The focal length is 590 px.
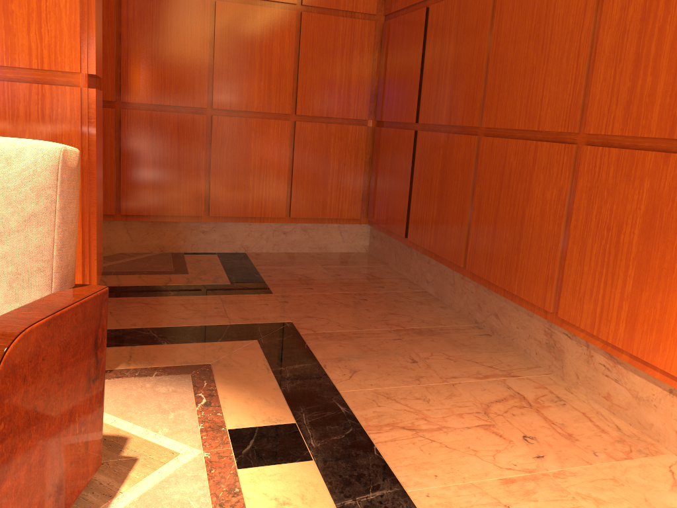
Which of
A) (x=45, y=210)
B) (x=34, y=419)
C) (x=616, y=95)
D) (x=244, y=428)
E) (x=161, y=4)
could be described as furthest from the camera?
(x=161, y=4)

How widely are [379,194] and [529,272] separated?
1962 mm

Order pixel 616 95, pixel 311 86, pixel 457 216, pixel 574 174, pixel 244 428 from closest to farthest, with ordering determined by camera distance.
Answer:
pixel 244 428 < pixel 616 95 < pixel 574 174 < pixel 457 216 < pixel 311 86

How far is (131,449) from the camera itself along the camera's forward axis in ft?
6.12

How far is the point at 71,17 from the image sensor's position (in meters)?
1.98

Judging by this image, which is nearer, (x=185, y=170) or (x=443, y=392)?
(x=443, y=392)

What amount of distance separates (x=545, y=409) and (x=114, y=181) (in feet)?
10.6

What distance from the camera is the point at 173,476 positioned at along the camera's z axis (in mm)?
1742

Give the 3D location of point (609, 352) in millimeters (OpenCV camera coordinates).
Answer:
(1075, 486, 2327)

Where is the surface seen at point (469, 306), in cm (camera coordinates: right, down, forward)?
(76, 44, 340)

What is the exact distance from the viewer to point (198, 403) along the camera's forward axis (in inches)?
86.0

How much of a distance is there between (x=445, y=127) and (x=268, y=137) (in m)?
1.45

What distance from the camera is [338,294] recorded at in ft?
12.1

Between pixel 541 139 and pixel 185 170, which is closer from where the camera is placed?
pixel 541 139

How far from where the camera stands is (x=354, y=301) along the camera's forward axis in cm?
357

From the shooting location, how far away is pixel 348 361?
2668 mm

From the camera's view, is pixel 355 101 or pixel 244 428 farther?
pixel 355 101

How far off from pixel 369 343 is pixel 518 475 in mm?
1134

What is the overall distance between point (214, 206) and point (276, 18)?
4.78 feet

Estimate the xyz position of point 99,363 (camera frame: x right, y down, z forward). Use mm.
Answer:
(-664, 369, 1628)

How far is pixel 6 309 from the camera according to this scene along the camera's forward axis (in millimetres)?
1512

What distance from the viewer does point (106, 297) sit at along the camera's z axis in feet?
5.38

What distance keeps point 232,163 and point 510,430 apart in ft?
9.66
